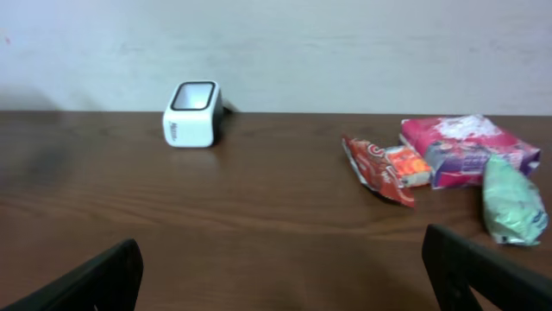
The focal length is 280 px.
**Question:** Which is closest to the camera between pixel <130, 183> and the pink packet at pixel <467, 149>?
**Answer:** pink packet at pixel <467, 149>

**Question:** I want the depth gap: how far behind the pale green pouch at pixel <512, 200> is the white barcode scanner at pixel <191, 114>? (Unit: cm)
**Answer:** 18.3

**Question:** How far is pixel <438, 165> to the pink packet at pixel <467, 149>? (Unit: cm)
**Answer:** 4.1

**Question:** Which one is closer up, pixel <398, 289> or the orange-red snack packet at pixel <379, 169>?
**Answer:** pixel <398, 289>

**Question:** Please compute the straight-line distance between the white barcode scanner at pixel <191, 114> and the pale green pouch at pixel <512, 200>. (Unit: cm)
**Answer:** 43.6

